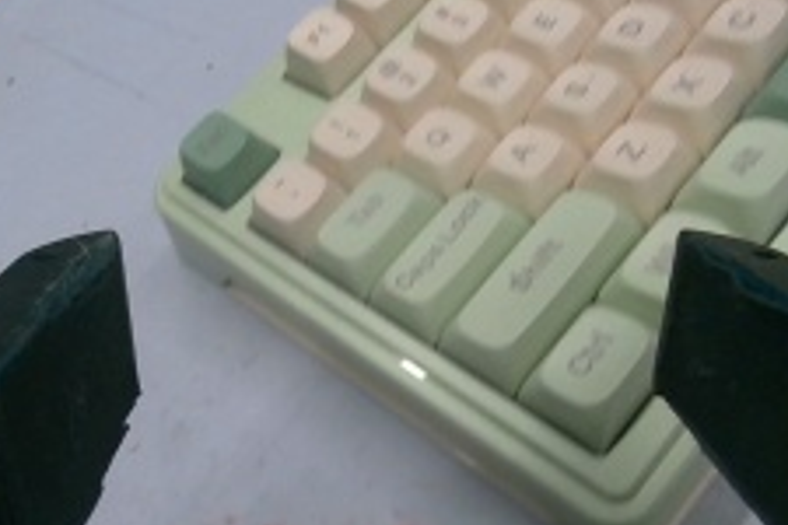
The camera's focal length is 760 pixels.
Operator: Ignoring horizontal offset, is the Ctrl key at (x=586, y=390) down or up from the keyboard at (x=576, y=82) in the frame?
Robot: down
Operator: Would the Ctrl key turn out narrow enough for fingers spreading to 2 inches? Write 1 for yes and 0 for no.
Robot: 1
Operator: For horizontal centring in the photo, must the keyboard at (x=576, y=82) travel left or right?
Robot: left
